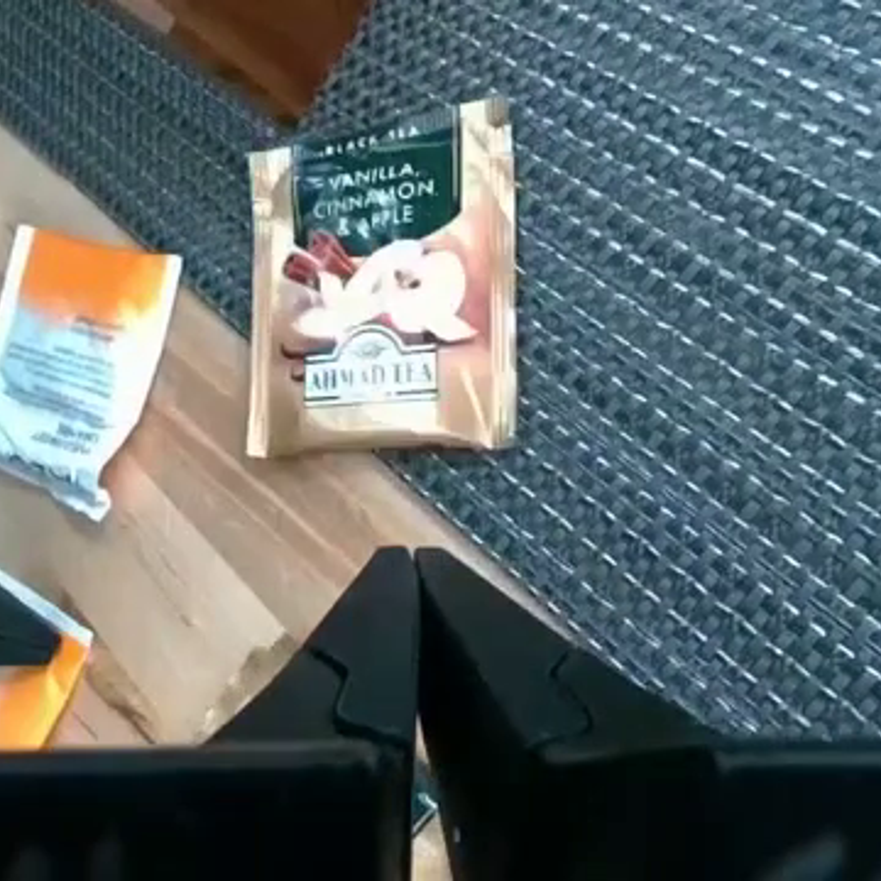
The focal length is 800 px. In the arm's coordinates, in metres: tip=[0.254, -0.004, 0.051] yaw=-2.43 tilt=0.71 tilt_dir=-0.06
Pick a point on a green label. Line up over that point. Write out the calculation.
Green label: at (378, 174)
Where the gripper would land: (556, 563)
Error right in the picture ≈ -0.037 m
Error up in the picture ≈ 0.089 m
Picture right, in the arm's axes = (cos(yaw), sin(yaw)) = (cos(-2.43), sin(-2.43)) = (-0.757, -0.653)
Picture up, in the arm's axes = (-sin(yaw), cos(yaw)) = (0.653, -0.757)
Move = error right · picture right + error up · picture up = -0.037 · (-0.757, -0.653) + 0.089 · (0.653, -0.757) = (0.086, -0.043) m
New position = tip + move = (0.254, -0.004) + (0.086, -0.043) = (0.340, -0.047) m
Length of the move = √(0.086² + (-0.043)²) = 0.096 m
Already lined up (within 0.02 m)? 0.096 ≥ 0.02, so no
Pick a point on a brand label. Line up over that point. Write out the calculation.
Brand label: at (373, 370)
Where the gripper would land: (556, 563)
Error right in the picture ≈ -0.038 m
Error up in the picture ≈ 0.042 m
Picture right, in the arm's axes = (cos(yaw), sin(yaw)) = (cos(-2.43), sin(-2.43)) = (-0.757, -0.653)
Picture up, in the arm's axes = (-sin(yaw), cos(yaw)) = (0.653, -0.757)
Move = error right · picture right + error up · picture up = -0.038 · (-0.757, -0.653) + 0.042 · (0.653, -0.757) = (0.056, -0.007) m
New position = tip + move = (0.254, -0.004) + (0.056, -0.007) = (0.310, -0.011) m
Length of the move = √(0.056² + (-0.007)²) = 0.056 m
Already lined up (within 0.02 m)? 0.056 ≥ 0.02, so no
